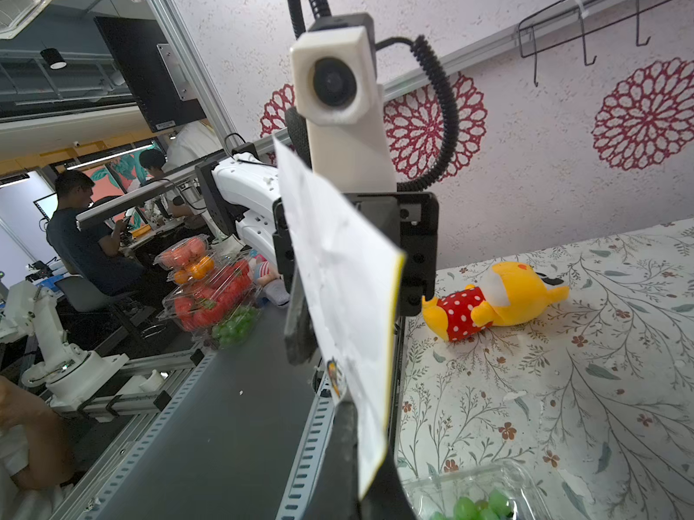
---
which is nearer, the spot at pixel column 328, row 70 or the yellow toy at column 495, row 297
spot at pixel column 328, row 70
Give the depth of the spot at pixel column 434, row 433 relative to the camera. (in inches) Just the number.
14.7
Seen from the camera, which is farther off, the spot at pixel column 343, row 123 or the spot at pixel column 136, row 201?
spot at pixel column 136, row 201
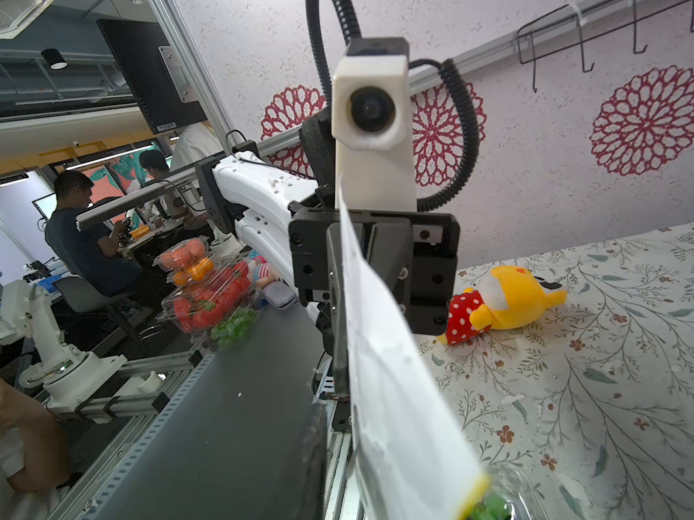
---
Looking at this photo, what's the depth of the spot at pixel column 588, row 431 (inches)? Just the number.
12.4
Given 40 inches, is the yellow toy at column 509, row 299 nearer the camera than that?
Yes
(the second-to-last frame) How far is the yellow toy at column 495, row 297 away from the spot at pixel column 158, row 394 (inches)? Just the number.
28.0
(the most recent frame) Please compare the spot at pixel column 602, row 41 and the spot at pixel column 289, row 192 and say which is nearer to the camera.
spot at pixel column 289, row 192
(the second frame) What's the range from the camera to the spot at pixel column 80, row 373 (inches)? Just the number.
30.5
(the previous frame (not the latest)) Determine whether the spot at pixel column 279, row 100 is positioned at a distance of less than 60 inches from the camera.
Yes
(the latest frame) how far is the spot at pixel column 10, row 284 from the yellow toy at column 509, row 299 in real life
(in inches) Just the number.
40.5
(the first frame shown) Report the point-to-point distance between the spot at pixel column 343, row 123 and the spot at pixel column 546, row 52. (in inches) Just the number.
22.2
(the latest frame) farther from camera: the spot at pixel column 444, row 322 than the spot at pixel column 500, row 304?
No
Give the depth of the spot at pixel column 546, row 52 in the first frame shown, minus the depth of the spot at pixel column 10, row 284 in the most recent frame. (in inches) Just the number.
-8.2
